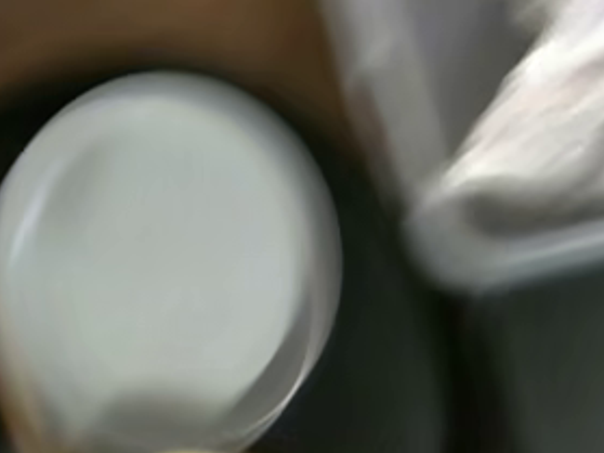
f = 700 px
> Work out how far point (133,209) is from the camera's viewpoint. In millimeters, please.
355 millimeters
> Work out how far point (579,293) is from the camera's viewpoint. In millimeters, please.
303 millimeters
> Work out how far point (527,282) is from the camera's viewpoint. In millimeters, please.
307 millimeters
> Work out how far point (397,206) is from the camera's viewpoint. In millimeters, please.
317 millimeters
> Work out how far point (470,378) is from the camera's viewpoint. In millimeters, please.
314 millimeters
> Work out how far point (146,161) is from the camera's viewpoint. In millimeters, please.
353 millimeters
